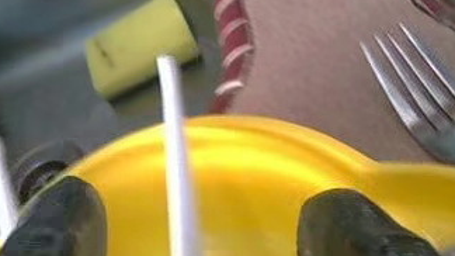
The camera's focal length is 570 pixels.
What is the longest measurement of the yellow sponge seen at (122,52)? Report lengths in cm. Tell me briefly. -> close to 9.4 centimetres
